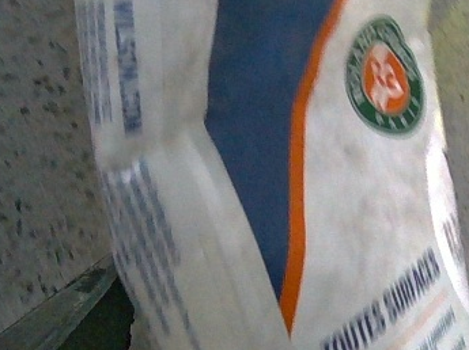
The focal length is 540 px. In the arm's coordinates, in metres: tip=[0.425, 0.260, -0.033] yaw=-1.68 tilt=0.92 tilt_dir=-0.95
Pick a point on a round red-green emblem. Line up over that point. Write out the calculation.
Round red-green emblem: pixel (384, 76)
Going straight down, the gripper lands at: (351, 267)
Gap right in the image ≈ 0.017 m
Gap up in the image ≈ 0.039 m
Image right, in the arm's axes = (cos(yaw), sin(yaw)) = (cos(-1.68), sin(-1.68)) = (-0.109, -0.994)
Image up, in the arm's axes = (-sin(yaw), cos(yaw)) = (0.994, -0.109)
Move = gap right × image right + gap up × image up = 0.017 × (-0.109, -0.994) + 0.039 × (0.994, -0.109) = (0.037, -0.021) m
New position = tip + move = (0.425, 0.260) + (0.037, -0.021) = (0.462, 0.239) m
Length of the move = √(0.037² + (-0.021)²) = 0.043 m
Lined up before moving (within 0.02 m)? 0.043 ≥ 0.02, so no
